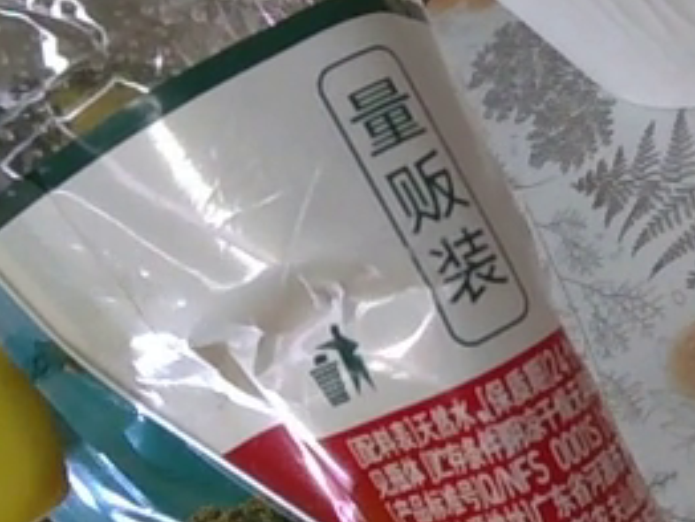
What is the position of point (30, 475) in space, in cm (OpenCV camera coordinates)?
(-2.6, 1.8, 9.1)

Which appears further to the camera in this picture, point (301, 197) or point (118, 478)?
point (118, 478)

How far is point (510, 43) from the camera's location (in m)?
0.623

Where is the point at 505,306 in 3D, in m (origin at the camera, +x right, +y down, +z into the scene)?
(0.011, 0.003, 0.068)

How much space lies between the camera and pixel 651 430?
434mm

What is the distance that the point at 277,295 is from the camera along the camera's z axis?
72 mm

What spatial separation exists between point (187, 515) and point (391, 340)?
1.22 inches

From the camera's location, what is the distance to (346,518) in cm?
7.7

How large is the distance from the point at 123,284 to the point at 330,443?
0.062ft

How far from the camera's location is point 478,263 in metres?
0.068

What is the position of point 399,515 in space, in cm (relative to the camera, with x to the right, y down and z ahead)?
(0.4, 1.8, 7.3)

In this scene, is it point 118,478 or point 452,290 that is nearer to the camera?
point 452,290

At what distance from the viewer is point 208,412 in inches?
3.11

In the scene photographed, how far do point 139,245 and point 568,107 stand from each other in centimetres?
51.1

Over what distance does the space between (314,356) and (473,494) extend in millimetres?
14

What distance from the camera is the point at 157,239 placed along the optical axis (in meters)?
0.075

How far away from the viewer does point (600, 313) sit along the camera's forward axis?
481 millimetres

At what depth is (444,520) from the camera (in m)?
0.071

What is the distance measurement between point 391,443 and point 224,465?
17mm

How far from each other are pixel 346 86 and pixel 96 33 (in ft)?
0.072
